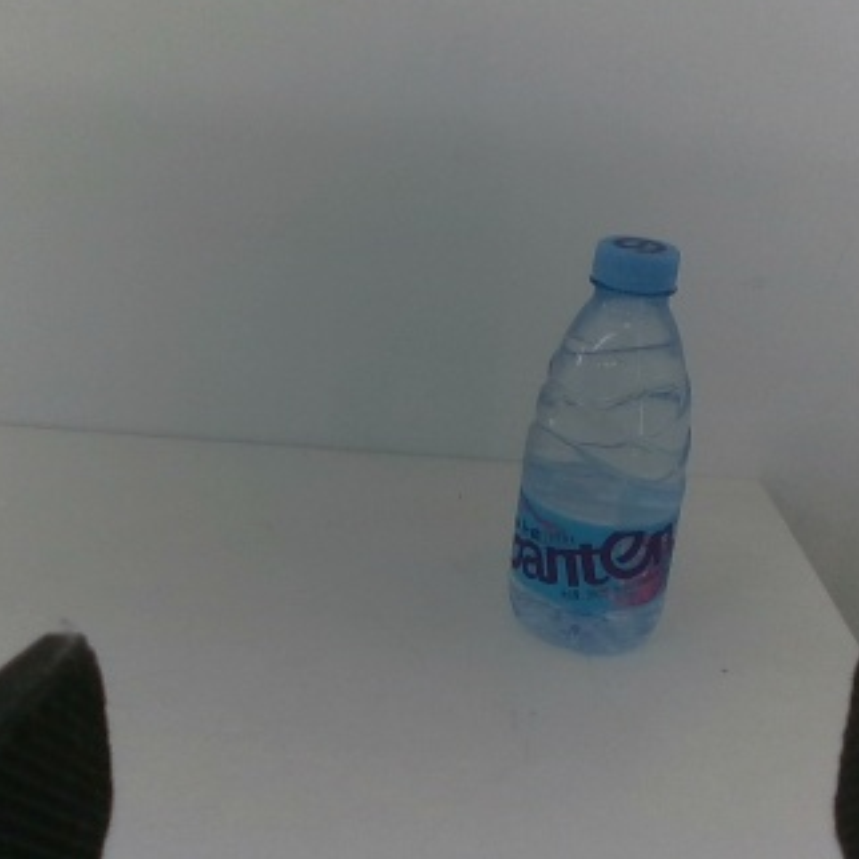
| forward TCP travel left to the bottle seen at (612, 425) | 310 mm. |
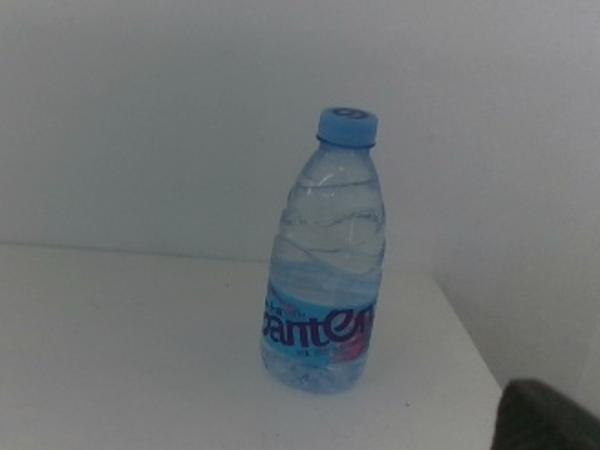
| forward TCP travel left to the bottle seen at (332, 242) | 310 mm. |
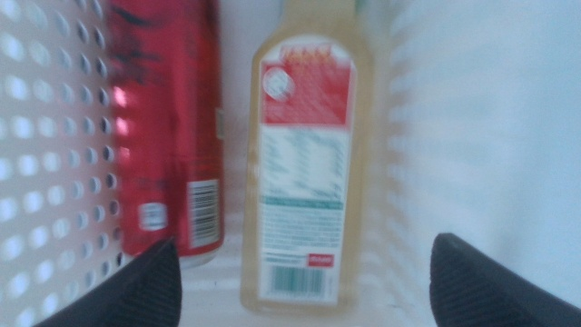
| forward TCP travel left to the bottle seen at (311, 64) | 97 mm. |
